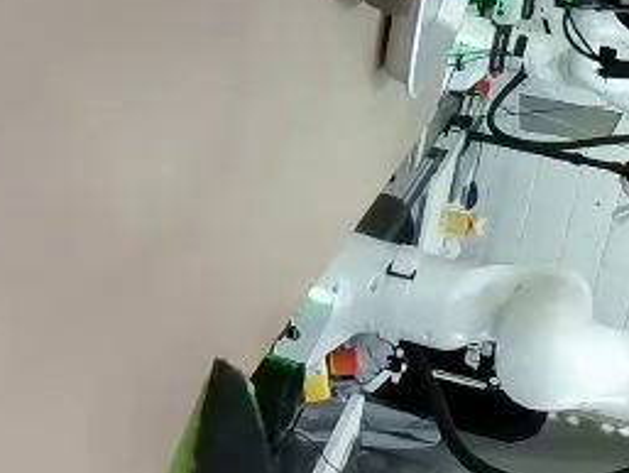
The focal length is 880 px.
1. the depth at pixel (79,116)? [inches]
Its depth is about 11.4 inches.
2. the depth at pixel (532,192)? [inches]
Its depth is about 173.8 inches.
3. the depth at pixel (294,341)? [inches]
Its depth is about 43.1 inches.
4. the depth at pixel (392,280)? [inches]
Its depth is about 41.4 inches.
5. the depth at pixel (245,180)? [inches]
Its depth is about 18.7 inches.
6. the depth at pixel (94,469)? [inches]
Its depth is about 14.8 inches.
